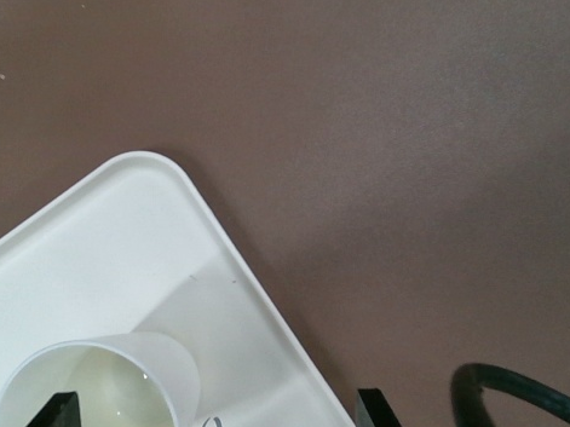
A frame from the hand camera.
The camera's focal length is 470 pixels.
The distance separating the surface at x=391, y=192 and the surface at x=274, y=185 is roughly 64 millimeters.
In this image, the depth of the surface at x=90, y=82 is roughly 268 millimeters.
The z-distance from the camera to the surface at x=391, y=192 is 258 millimeters.
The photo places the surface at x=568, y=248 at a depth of 254 millimeters.
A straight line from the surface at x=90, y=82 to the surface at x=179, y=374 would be 174 millimeters long.
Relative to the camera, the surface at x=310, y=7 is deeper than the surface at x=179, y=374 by 48 millimeters.
